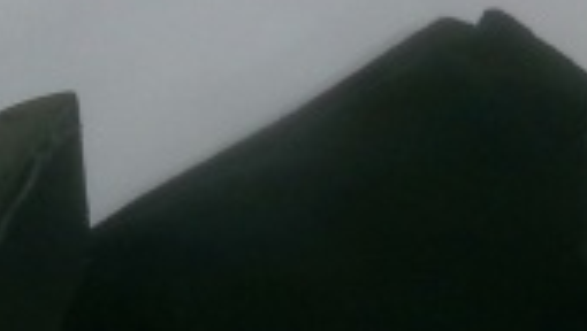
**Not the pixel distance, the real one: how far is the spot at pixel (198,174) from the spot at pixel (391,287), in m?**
0.058

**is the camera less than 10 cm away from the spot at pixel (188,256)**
No.

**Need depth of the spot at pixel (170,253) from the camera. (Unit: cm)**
18.6

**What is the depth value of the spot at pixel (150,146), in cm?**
20.6

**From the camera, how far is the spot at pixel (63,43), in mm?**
219

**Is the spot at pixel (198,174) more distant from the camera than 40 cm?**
No.

